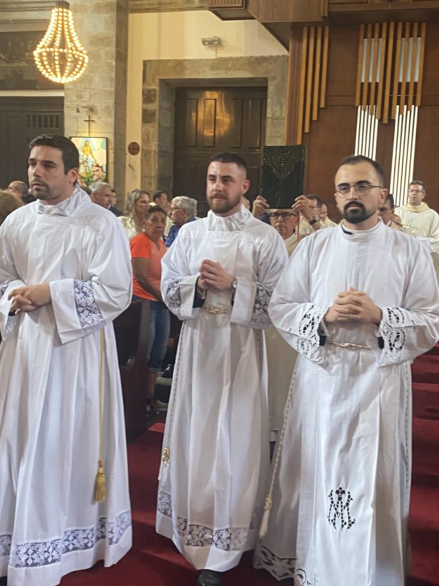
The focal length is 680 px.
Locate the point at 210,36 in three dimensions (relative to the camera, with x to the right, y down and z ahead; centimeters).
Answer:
(-13, -418, 1108)

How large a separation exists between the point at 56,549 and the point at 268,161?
265cm

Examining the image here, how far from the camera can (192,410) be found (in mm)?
3216

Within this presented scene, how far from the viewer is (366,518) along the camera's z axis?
2652 mm

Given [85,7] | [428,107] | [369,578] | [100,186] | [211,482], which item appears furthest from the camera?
[85,7]

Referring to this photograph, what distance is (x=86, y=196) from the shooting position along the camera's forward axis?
313 centimetres

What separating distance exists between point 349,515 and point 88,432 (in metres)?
1.20

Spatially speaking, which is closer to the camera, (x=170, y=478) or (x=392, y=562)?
(x=392, y=562)

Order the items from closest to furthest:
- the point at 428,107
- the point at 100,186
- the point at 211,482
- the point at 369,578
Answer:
the point at 369,578
the point at 211,482
the point at 100,186
the point at 428,107

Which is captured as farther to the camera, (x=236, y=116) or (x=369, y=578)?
(x=236, y=116)

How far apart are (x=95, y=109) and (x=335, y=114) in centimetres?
401

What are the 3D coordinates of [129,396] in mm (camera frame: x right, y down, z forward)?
(-641, 741, 4857)

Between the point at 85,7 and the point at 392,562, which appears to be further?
the point at 85,7

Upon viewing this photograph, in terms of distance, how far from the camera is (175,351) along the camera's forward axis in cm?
615

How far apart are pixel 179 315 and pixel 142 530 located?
47.2 inches

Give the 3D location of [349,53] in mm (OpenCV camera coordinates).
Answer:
(1872, -3454, 9720)

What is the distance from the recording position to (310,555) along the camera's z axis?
9.35 ft

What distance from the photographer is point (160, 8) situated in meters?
11.2

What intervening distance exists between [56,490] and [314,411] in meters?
1.18

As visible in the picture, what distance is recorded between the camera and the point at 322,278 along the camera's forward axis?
2.96 metres

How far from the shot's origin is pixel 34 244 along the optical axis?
10.1 ft

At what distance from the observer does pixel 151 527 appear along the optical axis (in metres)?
3.61

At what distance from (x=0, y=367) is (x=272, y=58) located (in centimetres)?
904
